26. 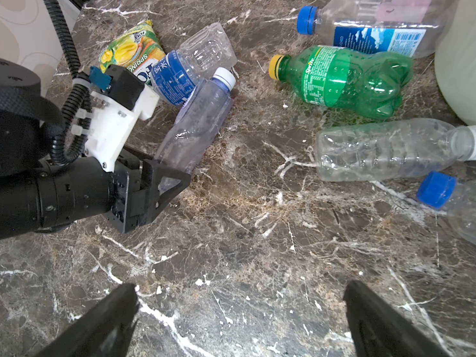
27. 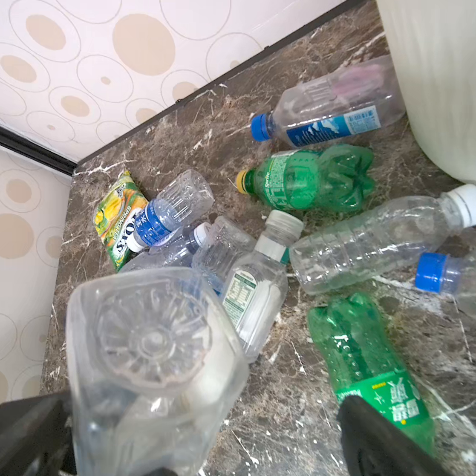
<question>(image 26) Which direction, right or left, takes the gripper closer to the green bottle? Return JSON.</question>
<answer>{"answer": "right"}</answer>
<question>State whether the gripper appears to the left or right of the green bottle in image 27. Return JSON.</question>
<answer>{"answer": "left"}</answer>
